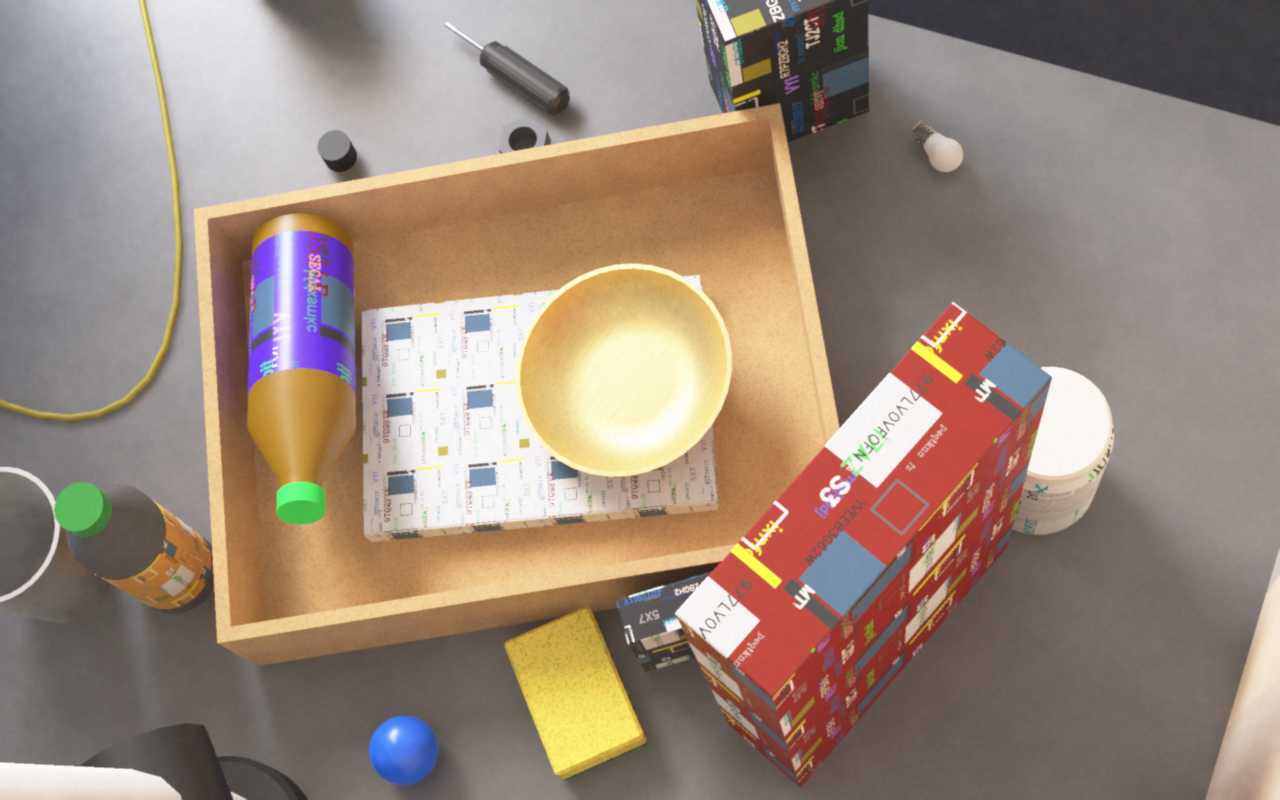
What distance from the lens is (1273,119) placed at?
1777 mm

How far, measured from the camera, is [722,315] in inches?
48.28

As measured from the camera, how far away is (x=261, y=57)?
4.404 feet

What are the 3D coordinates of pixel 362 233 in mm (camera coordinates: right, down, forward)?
(-195, -117, 1269)

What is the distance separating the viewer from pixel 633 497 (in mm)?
1172

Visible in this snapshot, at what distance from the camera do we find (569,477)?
1182 millimetres

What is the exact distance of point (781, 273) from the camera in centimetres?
123.1

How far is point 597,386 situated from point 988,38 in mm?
828

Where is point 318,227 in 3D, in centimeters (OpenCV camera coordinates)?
(-21.6, -11.6, 121.5)

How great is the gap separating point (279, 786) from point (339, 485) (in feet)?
0.68

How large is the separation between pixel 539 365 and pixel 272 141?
28.8 cm

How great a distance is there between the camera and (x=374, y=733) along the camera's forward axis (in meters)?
1.13

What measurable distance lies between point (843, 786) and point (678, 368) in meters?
0.29

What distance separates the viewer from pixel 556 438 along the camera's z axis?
1.18 meters

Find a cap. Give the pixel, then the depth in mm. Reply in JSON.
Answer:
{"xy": [337, 151], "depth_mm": 1286}

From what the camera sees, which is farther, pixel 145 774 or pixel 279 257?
pixel 279 257

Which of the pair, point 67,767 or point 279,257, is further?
point 279,257

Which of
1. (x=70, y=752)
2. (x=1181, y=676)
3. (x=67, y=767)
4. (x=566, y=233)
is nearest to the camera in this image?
(x=67, y=767)

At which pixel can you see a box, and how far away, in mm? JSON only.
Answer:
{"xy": [870, 545], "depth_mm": 836}
